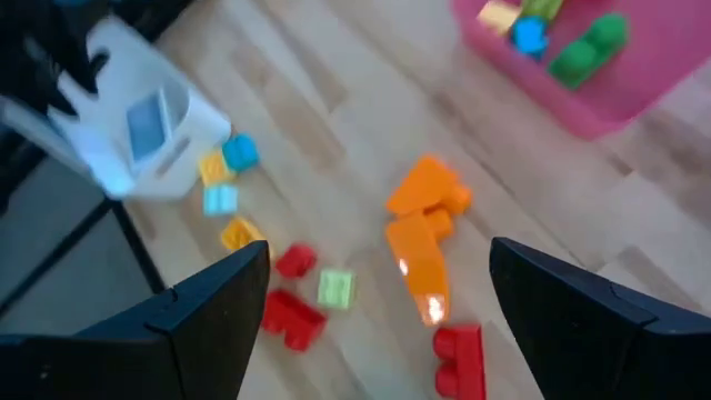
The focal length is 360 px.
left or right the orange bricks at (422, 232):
Right.
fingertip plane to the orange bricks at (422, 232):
195mm.
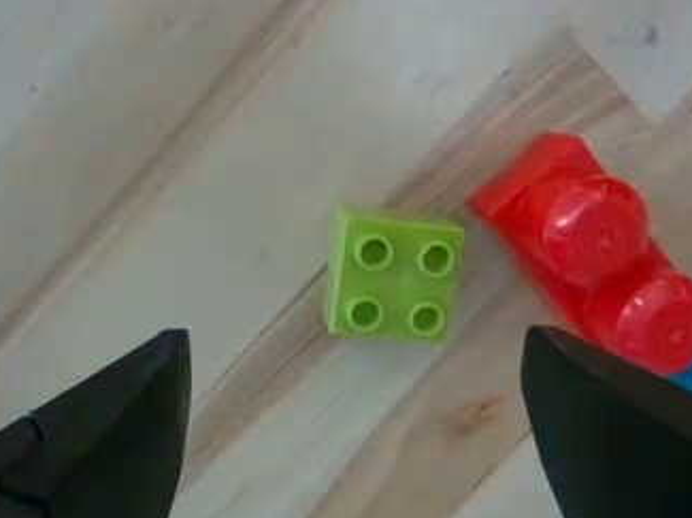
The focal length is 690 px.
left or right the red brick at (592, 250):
Right.
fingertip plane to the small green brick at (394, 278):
68mm.
